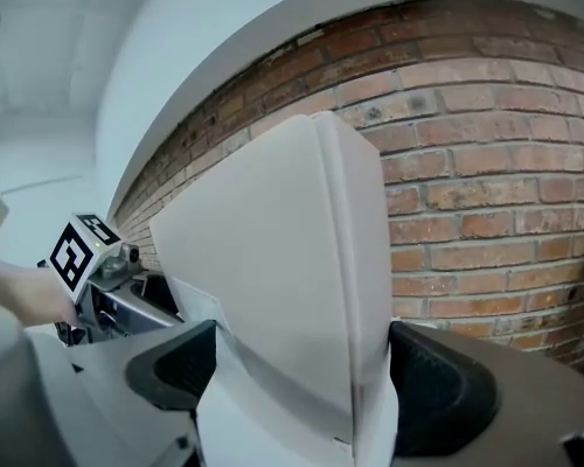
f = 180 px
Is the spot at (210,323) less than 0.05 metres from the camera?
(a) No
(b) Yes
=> a
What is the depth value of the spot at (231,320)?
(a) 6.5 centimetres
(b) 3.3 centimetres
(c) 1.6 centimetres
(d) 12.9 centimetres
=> a
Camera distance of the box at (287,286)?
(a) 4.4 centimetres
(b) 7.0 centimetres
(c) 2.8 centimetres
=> a
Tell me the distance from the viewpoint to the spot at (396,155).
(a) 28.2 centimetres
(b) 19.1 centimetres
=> a
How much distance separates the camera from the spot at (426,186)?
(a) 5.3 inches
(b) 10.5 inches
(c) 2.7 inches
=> b
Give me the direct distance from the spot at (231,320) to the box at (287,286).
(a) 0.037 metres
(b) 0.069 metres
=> a
